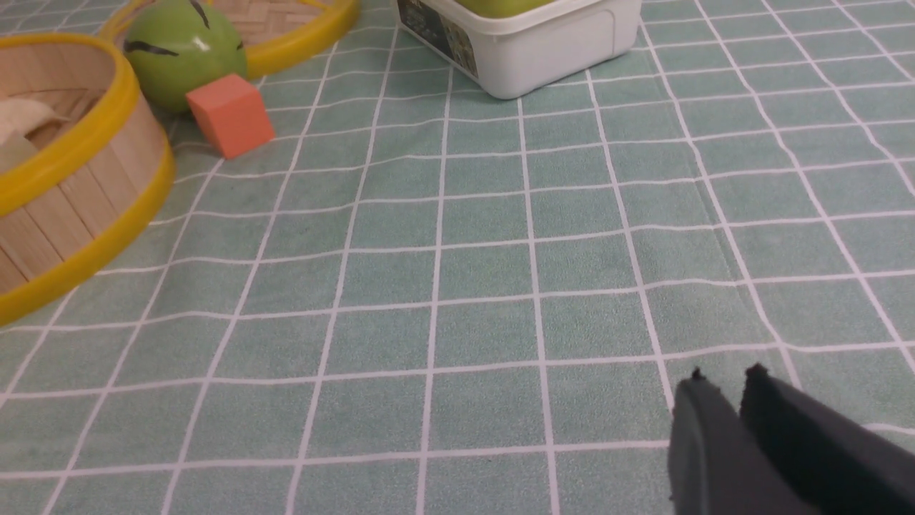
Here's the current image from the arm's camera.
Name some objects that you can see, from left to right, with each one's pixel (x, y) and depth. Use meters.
1. round wooden basket: [96, 179]; 0.347 m
2. green round fruit: [174, 48]; 0.421 m
3. orange block: [229, 111]; 0.411 m
4. white plastic basket: [510, 58]; 0.406 m

